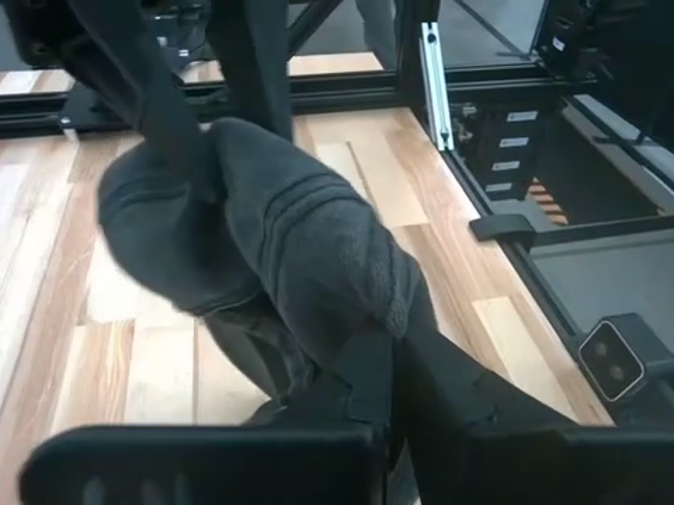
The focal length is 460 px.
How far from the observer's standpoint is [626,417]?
0.29 meters

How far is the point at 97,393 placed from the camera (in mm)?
311

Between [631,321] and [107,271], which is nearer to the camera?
[631,321]

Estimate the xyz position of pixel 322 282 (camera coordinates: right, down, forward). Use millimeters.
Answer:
(-4, 8, 115)

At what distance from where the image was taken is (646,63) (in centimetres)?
210.3

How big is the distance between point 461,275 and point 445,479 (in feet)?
1.10

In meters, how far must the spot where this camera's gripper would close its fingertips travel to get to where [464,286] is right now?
0.29

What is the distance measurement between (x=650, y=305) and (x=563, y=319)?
1.38 m

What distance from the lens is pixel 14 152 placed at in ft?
1.71

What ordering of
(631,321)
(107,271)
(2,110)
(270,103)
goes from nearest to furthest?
(270,103) < (631,321) < (107,271) < (2,110)

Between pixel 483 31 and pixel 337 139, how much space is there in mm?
3227

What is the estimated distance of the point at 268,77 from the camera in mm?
151

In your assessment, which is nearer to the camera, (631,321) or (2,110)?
(631,321)

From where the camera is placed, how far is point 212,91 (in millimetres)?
590

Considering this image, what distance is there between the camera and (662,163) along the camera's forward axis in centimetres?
205.8

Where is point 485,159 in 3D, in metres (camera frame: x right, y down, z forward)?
(0.226, -0.142, 0.686)

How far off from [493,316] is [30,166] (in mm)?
502

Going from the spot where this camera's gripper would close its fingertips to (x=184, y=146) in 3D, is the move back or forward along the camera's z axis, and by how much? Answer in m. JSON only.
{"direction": "forward", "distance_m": 0.030}

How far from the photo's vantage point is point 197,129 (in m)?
0.14

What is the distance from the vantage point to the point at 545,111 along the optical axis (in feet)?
2.13

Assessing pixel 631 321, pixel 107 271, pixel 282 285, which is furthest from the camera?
pixel 107 271

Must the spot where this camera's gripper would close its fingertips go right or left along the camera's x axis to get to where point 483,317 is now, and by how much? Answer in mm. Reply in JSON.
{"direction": "right", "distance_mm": 103}

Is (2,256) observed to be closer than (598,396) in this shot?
No

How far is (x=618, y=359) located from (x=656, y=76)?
2.39 metres

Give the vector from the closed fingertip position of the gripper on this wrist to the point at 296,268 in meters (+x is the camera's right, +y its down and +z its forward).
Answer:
(-0.025, -0.016, 0.010)

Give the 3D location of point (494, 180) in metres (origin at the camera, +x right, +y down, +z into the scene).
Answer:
(0.252, -0.115, 0.717)

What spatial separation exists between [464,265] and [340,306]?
30.9cm
